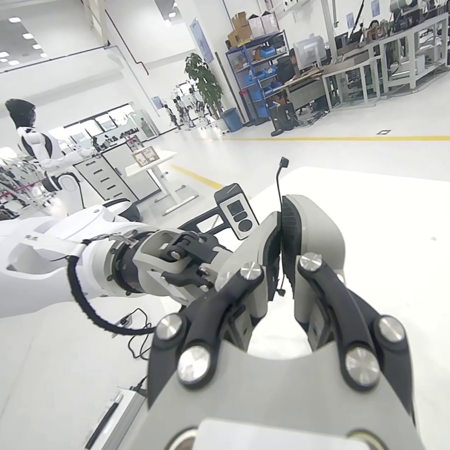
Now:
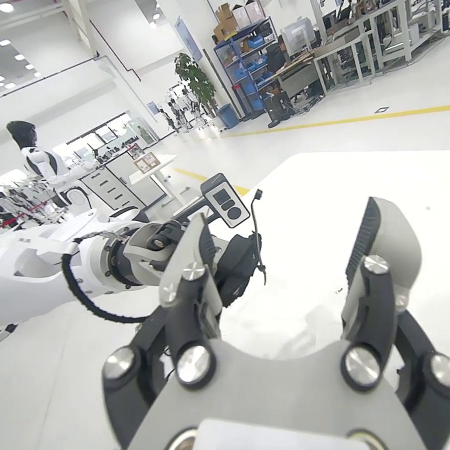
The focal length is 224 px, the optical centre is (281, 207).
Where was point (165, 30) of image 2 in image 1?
[180, 29]
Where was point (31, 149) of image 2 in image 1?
[27, 129]
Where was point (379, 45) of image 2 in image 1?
[386, 70]
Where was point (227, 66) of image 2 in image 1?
[237, 71]
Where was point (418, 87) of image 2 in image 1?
[420, 114]
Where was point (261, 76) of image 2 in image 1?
[269, 85]
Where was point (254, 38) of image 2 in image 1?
[266, 48]
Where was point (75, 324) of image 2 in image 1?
[47, 316]
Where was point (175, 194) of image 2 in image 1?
[171, 191]
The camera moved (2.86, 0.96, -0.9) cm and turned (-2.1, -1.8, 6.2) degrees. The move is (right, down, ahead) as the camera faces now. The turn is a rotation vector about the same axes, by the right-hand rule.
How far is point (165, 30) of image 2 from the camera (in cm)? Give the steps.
Match in image 1: (180, 29)
Lens distortion: small
Corrected for the turn = (180, 29) rotated by (2.1, 1.8, -6.2) degrees = (166, 30)
Shift in x = 166 - 165 = 1 px, too small to triangulate
Estimated depth ≈ 557.4 cm
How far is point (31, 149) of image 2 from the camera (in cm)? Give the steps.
Match in image 1: (27, 129)
Lens distortion: small
Corrected for the turn = (27, 129) rotated by (2.1, 1.8, -6.2) degrees = (33, 150)
Shift in x = 33 - 31 = 2 px, too small to triangulate
Estimated depth ≈ 200.9 cm
